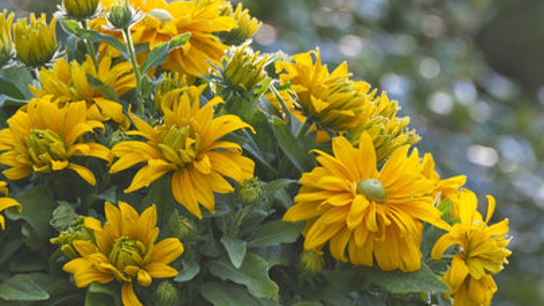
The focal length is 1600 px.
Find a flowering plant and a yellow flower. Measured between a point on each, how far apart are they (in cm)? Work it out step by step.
Flowering plant: pixel (148, 239), depth ≈ 97.6 cm
Yellow flower: pixel (366, 205), depth ≈ 96.9 cm
Offset in the image plane ≈ 13.4 cm
Depth offset = 97.6 - 96.9 = 0.7 cm
Total distance = sqrt(offset in the image plane^2 + depth offset^2) = sqrt(13.4^2 + 0.7^2) = 13.4 cm
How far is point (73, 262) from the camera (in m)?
0.970
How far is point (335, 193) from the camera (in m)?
0.984
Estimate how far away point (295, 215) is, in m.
0.995
